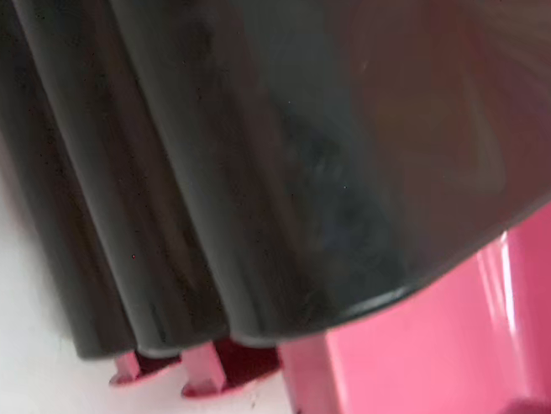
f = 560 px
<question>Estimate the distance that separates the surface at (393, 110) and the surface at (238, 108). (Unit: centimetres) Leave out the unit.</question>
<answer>4.5</answer>
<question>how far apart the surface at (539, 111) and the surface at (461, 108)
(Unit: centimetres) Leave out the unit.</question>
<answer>4.6</answer>
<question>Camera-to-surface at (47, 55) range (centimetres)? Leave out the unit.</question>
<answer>19.9</answer>
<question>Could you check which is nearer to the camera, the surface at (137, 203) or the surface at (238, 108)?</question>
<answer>surface at (238, 108)</answer>
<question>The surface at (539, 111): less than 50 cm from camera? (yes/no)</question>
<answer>yes</answer>
